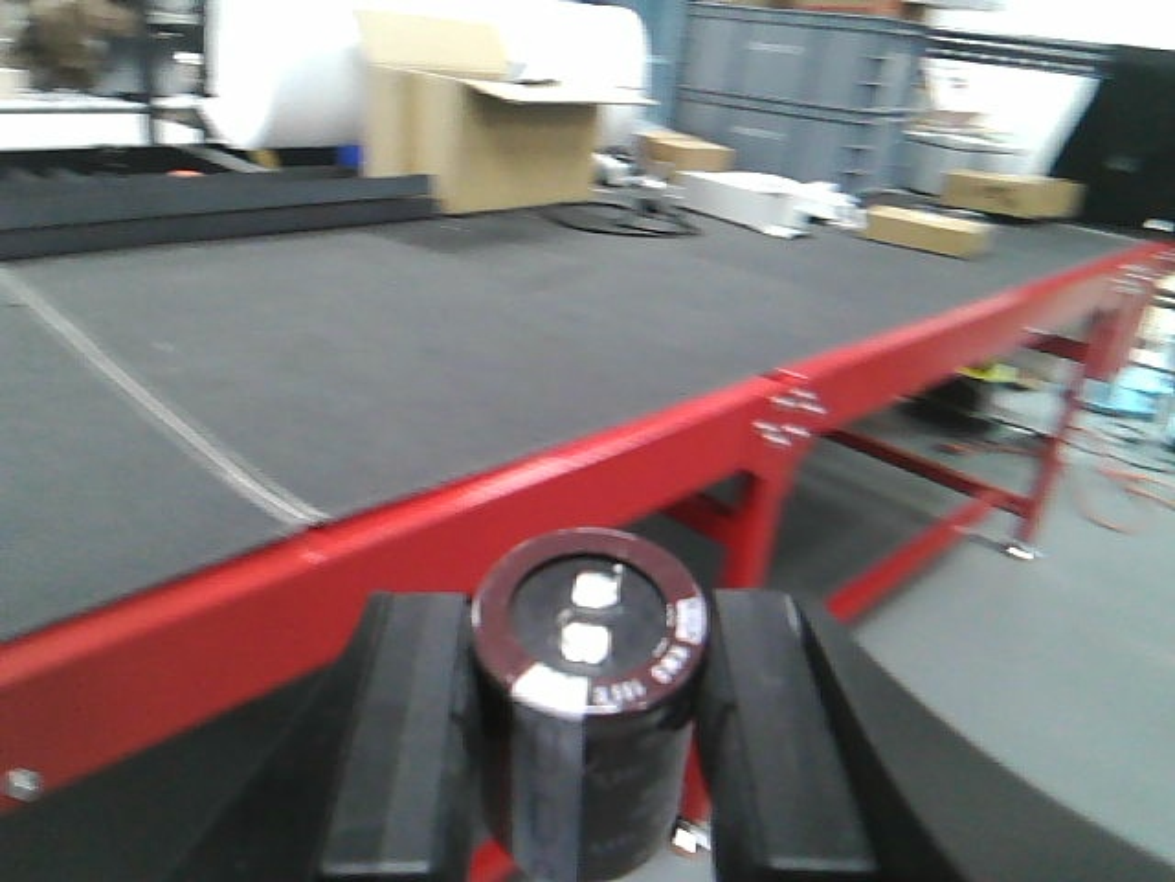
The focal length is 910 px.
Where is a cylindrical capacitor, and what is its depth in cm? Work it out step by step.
Location: (590, 616)
Edge pixels: (483, 712), (691, 697)
Size in pixels = sqrt((691 - 483)^2 + (712 - 697)^2) = 209 px
True size ≈ 2.4 cm
Distance = focal length * true size / size in pixels = 910 * 2.4 / 209 = 10.4 cm
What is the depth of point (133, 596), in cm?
56.1
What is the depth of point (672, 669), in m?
0.10
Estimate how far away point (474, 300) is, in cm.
107.7
